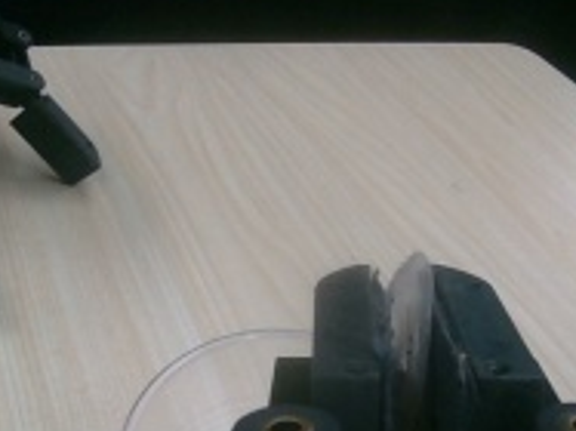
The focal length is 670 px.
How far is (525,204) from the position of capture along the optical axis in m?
0.379

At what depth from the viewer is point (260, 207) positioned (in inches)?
13.30

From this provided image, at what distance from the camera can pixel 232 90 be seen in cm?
42.1

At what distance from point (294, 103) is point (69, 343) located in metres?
0.218

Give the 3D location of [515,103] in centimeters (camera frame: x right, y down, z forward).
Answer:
(16.3, -8.0, 47.5)

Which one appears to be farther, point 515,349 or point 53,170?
point 53,170

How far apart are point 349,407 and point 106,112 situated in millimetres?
335

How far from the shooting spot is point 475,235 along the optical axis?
0.349 metres

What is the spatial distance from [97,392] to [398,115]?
268mm

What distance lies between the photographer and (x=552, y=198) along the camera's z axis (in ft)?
1.271

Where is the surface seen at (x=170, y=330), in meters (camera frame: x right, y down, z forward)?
(-0.047, 0.047, 0.273)

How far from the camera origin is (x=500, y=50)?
0.545 metres

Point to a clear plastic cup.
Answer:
(192,414)

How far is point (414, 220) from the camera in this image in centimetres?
35.0

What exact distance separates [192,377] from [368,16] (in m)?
0.796

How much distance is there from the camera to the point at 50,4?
776 mm

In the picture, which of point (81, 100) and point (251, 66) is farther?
point (251, 66)

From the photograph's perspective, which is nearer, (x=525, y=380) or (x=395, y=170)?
(x=525, y=380)
